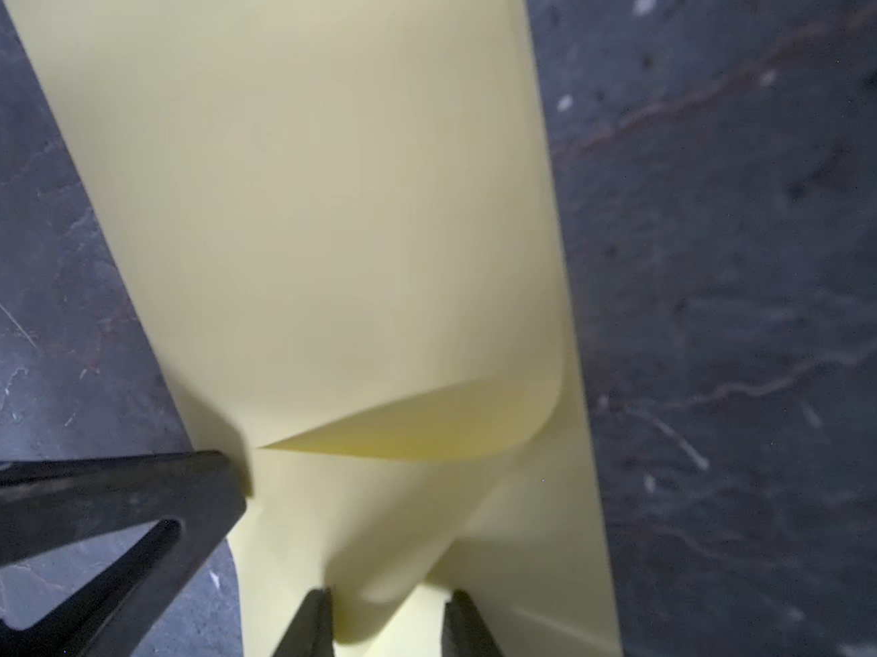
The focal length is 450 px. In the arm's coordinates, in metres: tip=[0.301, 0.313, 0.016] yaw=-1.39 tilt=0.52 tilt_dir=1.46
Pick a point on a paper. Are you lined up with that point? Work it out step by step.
Paper: pixel (298, 111)
Spot straight below the gripper: (396, 594)
Error right in the image ≈ -0.020 m
Error up in the image ≈ 0.090 m
Image right, in the arm's axes = (cos(yaw), sin(yaw)) = (cos(-1.39), sin(-1.39)) = (0.180, -0.984)
Image up, in the arm's axes = (-sin(yaw), cos(yaw)) = (0.984, 0.180)
Move = error right · image right + error up · image up = -0.020 · (0.180, -0.984) + 0.090 · (0.984, 0.180) = (0.085, 0.036) m
New position = tip + move = (0.301, 0.313) + (0.085, 0.036) = (0.386, 0.349) m
Distance to move = √(0.085² + 0.036²) = 0.092 m
Lined up (within 0.02 m)? 0.092 ≥ 0.02, so no
